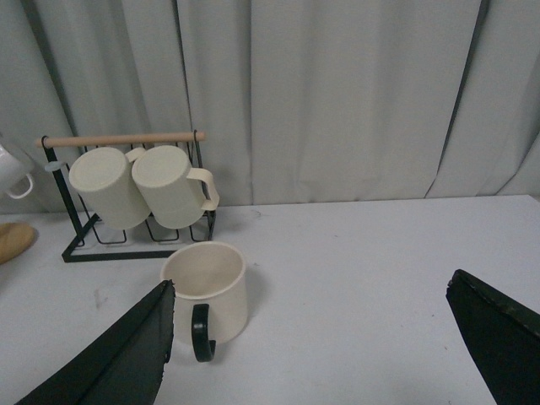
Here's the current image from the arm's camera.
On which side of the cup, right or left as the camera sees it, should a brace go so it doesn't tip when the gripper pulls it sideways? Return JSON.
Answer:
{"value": "right"}
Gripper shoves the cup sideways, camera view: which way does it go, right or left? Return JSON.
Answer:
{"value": "left"}
